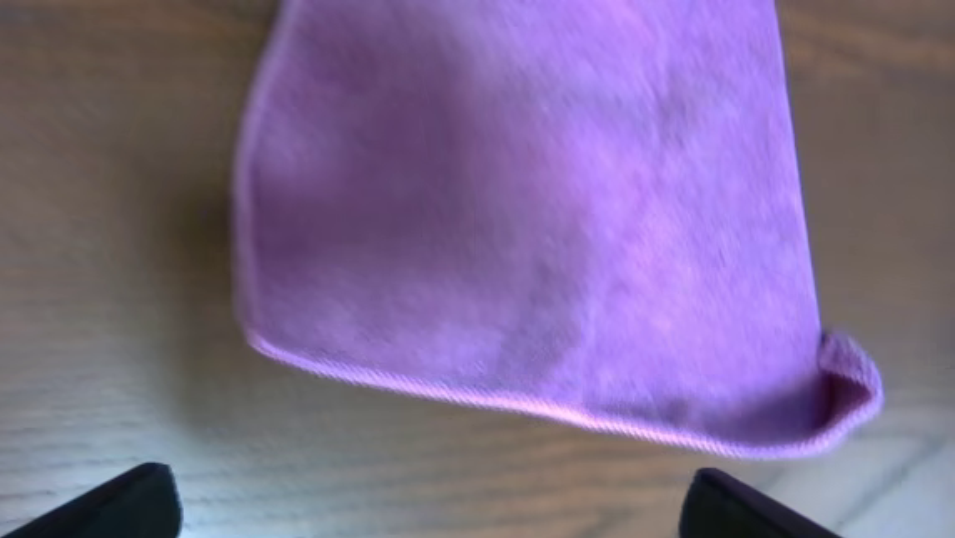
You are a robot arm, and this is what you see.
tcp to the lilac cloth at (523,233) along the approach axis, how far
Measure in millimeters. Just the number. 120
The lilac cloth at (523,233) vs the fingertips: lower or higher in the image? higher
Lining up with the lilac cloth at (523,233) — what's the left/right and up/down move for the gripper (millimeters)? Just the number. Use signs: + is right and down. 37, -7
